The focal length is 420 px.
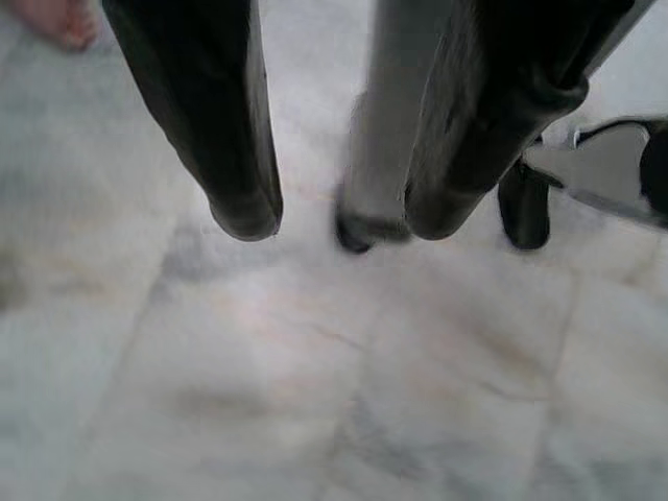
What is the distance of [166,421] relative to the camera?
53.7 cm

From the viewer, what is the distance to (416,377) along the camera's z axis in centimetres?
56.8

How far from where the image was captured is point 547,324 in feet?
1.933

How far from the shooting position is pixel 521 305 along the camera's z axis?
588 millimetres

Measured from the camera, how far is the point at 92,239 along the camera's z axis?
550mm

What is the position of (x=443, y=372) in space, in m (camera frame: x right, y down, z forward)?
(0.152, 0.163, 0.571)

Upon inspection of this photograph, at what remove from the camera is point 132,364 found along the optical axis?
21.23 inches

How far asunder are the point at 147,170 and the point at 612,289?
68.4cm

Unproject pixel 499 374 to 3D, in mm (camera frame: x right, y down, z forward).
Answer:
(233, 169, 578)

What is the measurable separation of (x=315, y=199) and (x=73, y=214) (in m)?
0.326

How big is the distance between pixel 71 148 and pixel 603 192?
0.646 m

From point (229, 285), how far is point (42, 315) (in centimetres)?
24.6

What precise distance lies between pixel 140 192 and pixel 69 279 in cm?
14.7

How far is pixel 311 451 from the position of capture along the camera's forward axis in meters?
0.550

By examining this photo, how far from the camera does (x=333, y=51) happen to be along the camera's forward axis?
59.2 centimetres

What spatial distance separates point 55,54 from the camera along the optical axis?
0.567 meters

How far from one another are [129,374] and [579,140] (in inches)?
24.55

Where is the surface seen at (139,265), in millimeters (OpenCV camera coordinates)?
(-260, 15, 551)
